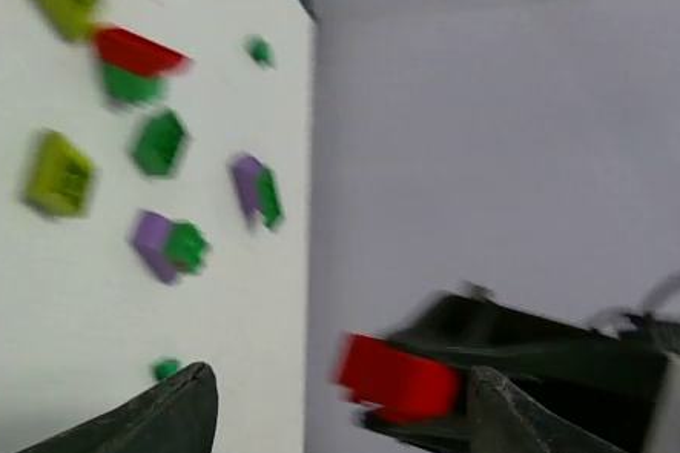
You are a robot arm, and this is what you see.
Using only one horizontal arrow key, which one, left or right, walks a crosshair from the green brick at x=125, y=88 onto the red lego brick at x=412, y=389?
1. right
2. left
1
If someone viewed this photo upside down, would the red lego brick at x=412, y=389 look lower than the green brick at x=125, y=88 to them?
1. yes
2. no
2
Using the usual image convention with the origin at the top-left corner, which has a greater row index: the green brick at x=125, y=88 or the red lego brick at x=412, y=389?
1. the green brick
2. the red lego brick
2
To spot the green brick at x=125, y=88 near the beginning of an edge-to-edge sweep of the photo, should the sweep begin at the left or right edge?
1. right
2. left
2
